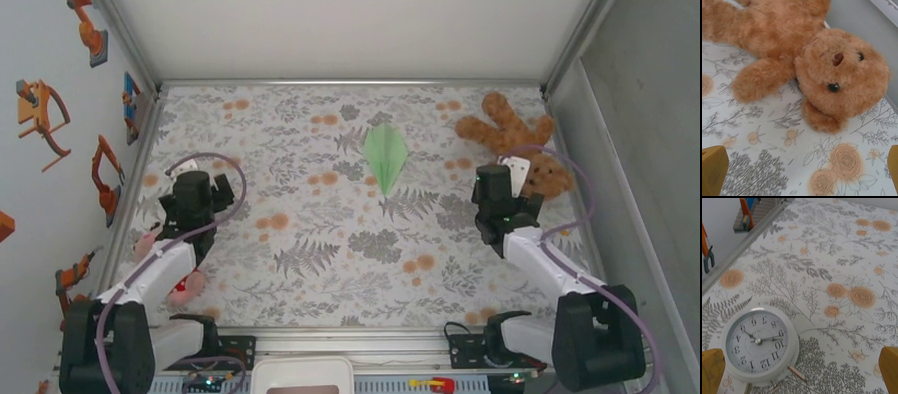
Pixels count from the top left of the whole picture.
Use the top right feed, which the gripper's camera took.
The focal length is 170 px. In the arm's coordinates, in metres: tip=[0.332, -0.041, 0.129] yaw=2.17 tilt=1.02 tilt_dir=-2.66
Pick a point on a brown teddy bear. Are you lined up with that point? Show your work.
Brown teddy bear: at (840, 72)
Going straight down, the gripper lands at: (788, 175)
Offset right in the picture ≈ 0.045 m
Offset up in the picture ≈ 0.095 m
Picture right, in the arm's axes = (cos(yaw), sin(yaw)) = (cos(2.17), sin(2.17)) = (-0.564, 0.826)
Picture up, in the arm's axes = (-sin(yaw), cos(yaw)) = (-0.826, -0.564)
Move = offset right × picture right + offset up × picture up = 0.045 × (-0.564, 0.826) + 0.095 × (-0.826, -0.564) = (-0.104, -0.016) m
Goal = tip + move = (0.332, -0.041) + (-0.104, -0.016) = (0.228, -0.057) m
Length of the move = √((-0.104)² + (-0.016)²) = 0.105 m
Lined up (within 0.02 m)? 0.105 ≥ 0.02, so no
